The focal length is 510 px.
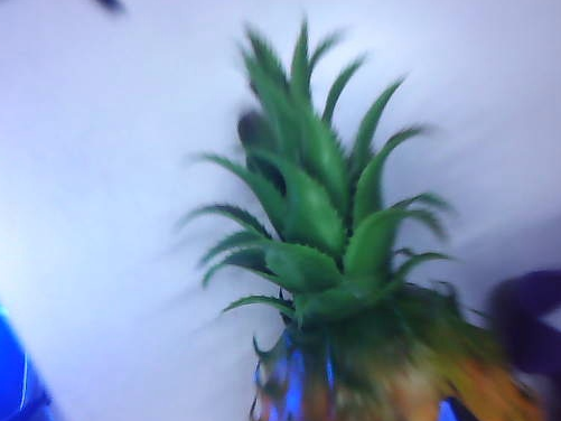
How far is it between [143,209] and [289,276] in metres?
0.087

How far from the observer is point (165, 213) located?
0.763ft

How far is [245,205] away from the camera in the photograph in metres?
0.235

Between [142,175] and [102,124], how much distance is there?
2.9cm

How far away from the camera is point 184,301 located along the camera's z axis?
23.2 centimetres

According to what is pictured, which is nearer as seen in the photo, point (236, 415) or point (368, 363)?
point (368, 363)

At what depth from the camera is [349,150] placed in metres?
0.240

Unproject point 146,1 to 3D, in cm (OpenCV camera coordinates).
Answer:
(-6.1, -9.6, 23.5)

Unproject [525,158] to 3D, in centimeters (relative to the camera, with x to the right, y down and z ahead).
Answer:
(12.0, -2.5, 24.6)

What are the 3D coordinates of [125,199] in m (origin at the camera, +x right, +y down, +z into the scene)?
(-0.070, -0.005, 0.232)

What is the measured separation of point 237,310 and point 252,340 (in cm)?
1.5

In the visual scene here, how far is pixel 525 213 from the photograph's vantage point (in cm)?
24.5

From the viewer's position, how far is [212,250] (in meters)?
0.234

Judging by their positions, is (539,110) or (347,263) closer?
(347,263)

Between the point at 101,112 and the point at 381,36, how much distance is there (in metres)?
0.135

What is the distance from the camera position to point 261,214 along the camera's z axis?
0.235 metres

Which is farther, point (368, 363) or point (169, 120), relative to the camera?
point (169, 120)

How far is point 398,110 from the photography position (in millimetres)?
243

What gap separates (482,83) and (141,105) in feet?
0.533

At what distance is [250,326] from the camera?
0.234m

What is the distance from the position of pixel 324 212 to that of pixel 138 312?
108 millimetres
